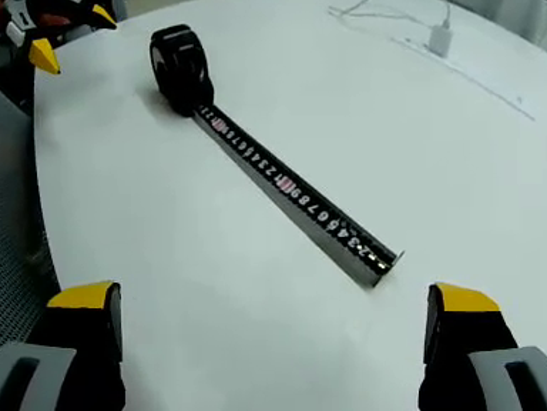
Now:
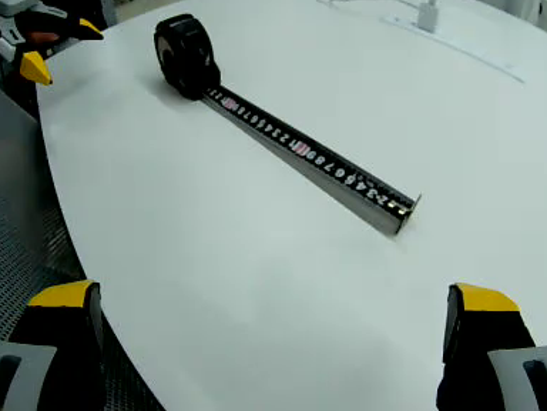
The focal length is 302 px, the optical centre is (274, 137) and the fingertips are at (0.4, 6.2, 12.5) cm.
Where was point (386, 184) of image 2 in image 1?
[370, 234]
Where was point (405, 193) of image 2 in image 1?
[388, 246]
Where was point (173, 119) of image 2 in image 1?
[162, 134]
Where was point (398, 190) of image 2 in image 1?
[380, 242]
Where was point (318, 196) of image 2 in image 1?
[298, 237]
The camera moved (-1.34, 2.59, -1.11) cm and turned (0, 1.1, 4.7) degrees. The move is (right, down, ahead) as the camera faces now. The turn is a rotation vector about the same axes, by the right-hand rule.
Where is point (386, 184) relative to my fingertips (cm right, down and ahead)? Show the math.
In image 1: (370, 234)
Lens distortion: small
With the camera's turn undone = (370, 234) rotated by (0, -1.1, -4.7) degrees = (371, 226)
Parallax in y = 226 - 184 = 42 px
Pixels from centre = 226 - 137 = 89 px
Depth = (focal length · move down - pixels from centre · move ahead) / parallax = (302 · 2.59 - 89 · (-1.11)) / 42 = (782.18 - (-98.79)) / 42 = 880.97 / 42 = 21.0 cm
Right of the camera ≈ 8.3 cm
Down from the camera ≈ 3.5 cm
From the fingertips = (right, down, depth) - fingertips = (8.3, 3.5, 21.0) - (0.4, 6.2, 12.5) = (7.9, -2.7, 8.5) cm
Between the fingers? no
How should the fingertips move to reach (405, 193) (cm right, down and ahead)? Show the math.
In image 1: (388, 246)
Lens distortion: too large to triangulate
Depth ≈ 20.5 cm
Right of the camera ≈ 9.6 cm
Down from the camera ≈ 4.1 cm
From the fingertips = (right, down, depth) - fingertips = (9.6, 4.1, 20.5) - (0.4, 6.2, 12.5) = (9.2, -2.1, 8.0) cm
Between the fingers? no
